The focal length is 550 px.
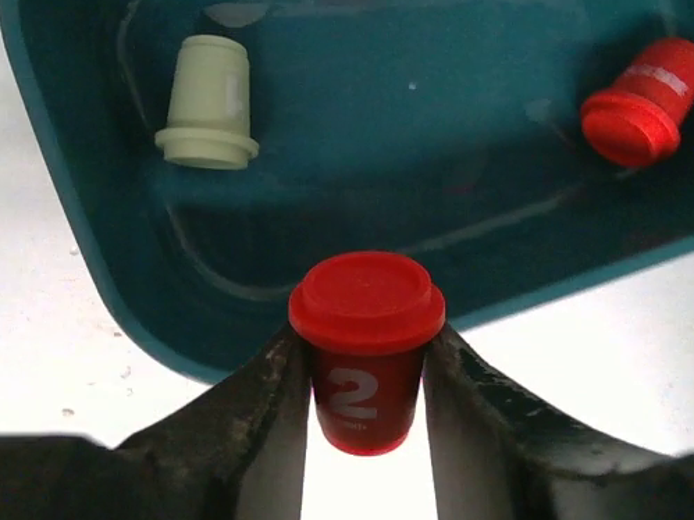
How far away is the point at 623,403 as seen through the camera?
25.1 centimetres

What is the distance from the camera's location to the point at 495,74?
0.221m

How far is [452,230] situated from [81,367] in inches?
6.54

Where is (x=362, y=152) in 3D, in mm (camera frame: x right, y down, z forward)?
(6, -44, 221)

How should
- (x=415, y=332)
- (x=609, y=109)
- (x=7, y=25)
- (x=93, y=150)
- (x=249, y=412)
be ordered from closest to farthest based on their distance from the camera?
(x=249, y=412), (x=415, y=332), (x=7, y=25), (x=93, y=150), (x=609, y=109)

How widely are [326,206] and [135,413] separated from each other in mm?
120

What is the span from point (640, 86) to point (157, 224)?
0.189 m

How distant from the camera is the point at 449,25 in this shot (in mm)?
217

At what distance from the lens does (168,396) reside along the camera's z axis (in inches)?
9.09

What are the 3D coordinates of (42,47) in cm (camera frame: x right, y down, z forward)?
(-9.0, -6.3, 15.6)

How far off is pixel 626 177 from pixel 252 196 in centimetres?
15.5

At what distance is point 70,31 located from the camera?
172 mm

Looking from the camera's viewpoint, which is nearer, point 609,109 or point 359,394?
point 359,394

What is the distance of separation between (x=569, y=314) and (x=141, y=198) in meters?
0.186

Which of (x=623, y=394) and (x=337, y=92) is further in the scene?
(x=623, y=394)

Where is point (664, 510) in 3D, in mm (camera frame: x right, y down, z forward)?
(21, 17, 38)

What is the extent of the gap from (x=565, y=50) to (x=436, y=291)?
151mm

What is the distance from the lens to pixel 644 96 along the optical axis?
7.89 inches

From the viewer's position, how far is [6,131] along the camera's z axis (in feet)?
0.686

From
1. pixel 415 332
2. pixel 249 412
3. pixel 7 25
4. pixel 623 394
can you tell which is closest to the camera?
pixel 249 412

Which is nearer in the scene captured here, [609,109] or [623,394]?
[609,109]

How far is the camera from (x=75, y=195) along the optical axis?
15.4 cm

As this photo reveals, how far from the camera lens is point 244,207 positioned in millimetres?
219
